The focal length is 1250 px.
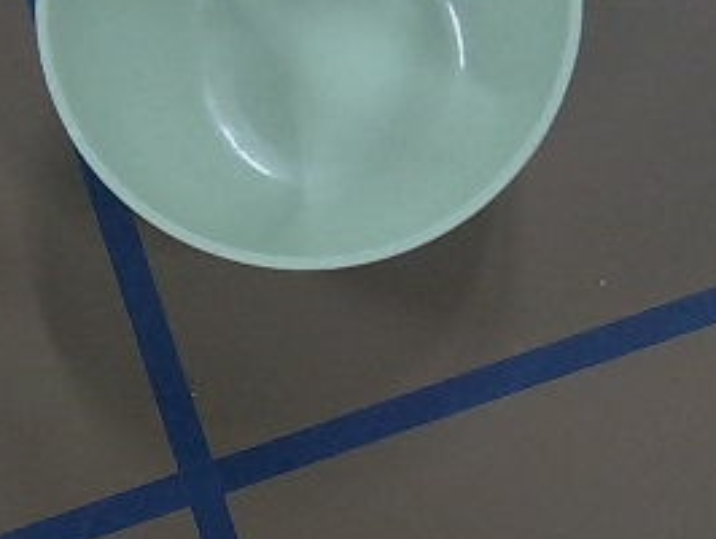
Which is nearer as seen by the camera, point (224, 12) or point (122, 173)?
point (122, 173)

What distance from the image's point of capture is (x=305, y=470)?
350 mm

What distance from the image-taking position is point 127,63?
33.7cm

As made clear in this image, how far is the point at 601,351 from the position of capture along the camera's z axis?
0.35 metres

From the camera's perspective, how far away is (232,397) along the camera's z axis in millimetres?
355

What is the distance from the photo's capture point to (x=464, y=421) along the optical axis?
34.9 cm

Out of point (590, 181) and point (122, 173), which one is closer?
point (122, 173)

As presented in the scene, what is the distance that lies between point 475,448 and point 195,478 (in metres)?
0.08

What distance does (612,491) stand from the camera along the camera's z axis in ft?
1.13

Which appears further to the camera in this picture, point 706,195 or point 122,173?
point 706,195

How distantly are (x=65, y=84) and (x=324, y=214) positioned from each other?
75 millimetres

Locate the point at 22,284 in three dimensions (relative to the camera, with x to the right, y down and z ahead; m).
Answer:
(-0.096, 0.005, 0.364)

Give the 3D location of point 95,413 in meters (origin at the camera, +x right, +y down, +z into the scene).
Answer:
(-0.075, 0.041, 0.357)

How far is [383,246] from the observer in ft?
0.99

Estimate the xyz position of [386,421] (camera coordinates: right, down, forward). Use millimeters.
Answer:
(8, 43, 351)

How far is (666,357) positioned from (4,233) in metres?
0.19

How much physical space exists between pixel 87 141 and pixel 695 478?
186 mm

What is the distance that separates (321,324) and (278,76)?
0.07 meters

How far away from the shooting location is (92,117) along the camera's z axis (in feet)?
1.04

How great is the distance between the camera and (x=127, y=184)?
310 millimetres

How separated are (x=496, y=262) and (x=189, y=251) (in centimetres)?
8.8
